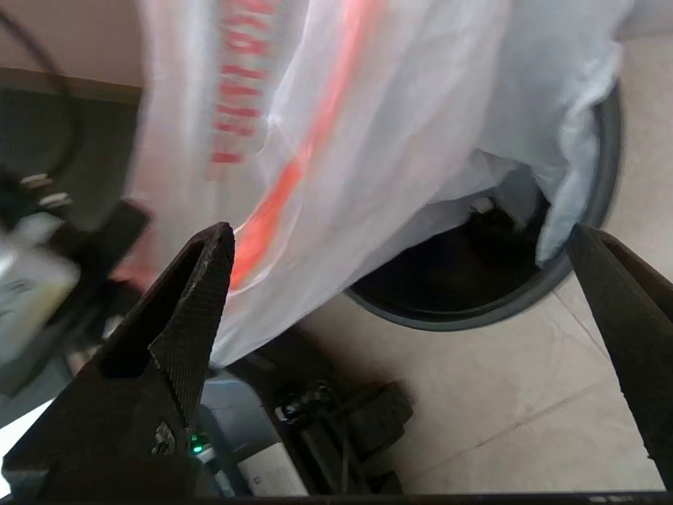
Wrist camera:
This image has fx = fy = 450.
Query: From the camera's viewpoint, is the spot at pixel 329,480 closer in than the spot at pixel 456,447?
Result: Yes.
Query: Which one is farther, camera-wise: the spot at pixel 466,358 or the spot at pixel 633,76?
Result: The more distant is the spot at pixel 466,358.
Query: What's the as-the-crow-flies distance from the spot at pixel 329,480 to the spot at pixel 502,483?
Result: About 260 mm, straight-line.
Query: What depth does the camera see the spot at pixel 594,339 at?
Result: 485 mm from the camera.
